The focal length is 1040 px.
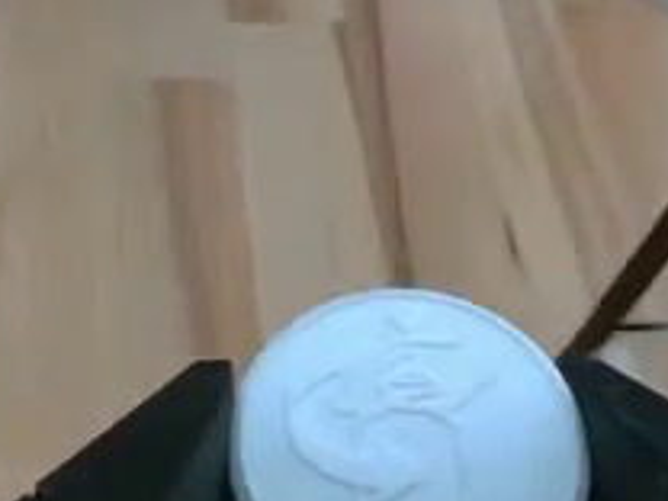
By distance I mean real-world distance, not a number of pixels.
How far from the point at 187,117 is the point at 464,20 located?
12.4 centimetres

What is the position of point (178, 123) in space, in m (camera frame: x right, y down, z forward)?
(-0.055, -0.045, 0.368)

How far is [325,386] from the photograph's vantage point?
0.319 feet

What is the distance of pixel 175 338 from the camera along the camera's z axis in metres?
0.32

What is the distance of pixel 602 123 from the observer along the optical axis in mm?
401

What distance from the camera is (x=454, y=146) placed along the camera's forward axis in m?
0.38

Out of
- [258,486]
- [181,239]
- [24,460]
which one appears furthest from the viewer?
[181,239]

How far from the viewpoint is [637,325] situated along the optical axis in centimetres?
29.7

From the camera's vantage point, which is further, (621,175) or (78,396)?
(621,175)

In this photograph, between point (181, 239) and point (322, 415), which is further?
point (181, 239)

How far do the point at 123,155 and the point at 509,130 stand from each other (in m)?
0.14

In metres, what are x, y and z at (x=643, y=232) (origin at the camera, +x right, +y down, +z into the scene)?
(0.111, -0.006, 0.375)

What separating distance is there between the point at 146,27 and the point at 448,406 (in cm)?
32.0

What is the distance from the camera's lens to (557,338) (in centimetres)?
34.4

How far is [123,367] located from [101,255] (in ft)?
0.14

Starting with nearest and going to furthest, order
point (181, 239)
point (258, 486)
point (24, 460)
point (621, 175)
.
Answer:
point (258, 486), point (24, 460), point (181, 239), point (621, 175)

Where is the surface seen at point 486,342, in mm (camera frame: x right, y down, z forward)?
(15, 9, 101)

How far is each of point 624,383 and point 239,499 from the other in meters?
0.04

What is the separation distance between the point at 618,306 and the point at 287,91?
0.16 m

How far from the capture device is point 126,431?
0.09 metres

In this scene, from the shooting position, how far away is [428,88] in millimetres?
397

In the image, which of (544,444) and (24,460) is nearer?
(544,444)

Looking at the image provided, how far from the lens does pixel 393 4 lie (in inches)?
16.48
